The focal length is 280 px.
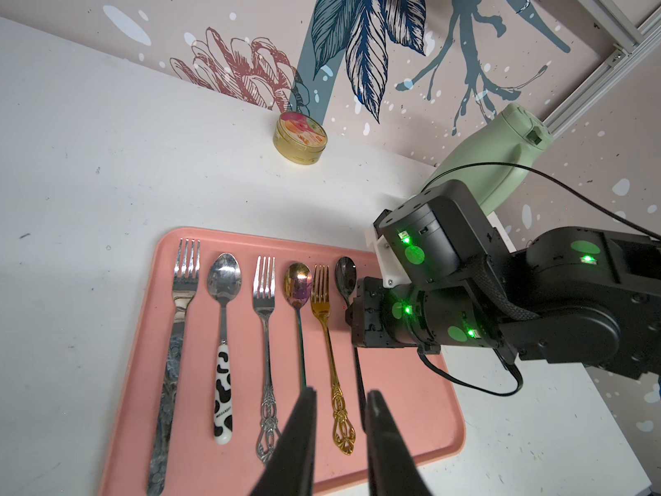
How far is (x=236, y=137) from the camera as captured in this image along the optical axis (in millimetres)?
498

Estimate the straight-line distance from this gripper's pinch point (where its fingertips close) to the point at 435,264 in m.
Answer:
0.131

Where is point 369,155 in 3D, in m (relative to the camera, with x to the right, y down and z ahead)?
(0.096, -0.209, 0.660)

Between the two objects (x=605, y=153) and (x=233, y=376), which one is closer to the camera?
(x=233, y=376)

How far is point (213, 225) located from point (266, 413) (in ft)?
0.747

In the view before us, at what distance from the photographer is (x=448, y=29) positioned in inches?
21.61

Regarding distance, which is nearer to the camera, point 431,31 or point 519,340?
point 519,340

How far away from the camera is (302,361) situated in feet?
1.075

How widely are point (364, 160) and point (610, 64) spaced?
1.970 ft

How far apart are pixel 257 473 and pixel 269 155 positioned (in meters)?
0.433

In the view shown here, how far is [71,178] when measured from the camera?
0.341 meters

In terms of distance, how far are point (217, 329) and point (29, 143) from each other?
30.6 centimetres

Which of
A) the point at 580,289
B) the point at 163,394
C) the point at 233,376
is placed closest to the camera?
the point at 580,289

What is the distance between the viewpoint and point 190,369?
0.283 meters

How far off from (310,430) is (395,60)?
679mm

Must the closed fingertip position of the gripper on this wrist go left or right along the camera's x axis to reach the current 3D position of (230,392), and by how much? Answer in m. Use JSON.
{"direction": "left", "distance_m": 0.100}

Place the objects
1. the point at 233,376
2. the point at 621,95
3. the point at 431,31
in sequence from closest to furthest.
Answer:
the point at 233,376 < the point at 431,31 < the point at 621,95

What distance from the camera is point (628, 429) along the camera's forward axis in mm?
540

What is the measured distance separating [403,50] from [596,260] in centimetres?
57.4

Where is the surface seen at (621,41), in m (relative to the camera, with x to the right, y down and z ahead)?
(0.610, -0.404, 0.542)

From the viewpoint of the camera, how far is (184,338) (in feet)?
0.967

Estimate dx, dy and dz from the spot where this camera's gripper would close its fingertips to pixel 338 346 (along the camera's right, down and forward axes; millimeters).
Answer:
(6, 69, 264)

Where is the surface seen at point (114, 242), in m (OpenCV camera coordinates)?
(-0.239, -0.006, 0.321)

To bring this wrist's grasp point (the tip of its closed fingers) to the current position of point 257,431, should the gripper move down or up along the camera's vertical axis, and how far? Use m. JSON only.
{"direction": "down", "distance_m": 0.118}

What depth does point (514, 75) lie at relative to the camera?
0.637m

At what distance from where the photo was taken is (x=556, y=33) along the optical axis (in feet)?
1.858

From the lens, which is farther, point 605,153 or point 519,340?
point 605,153
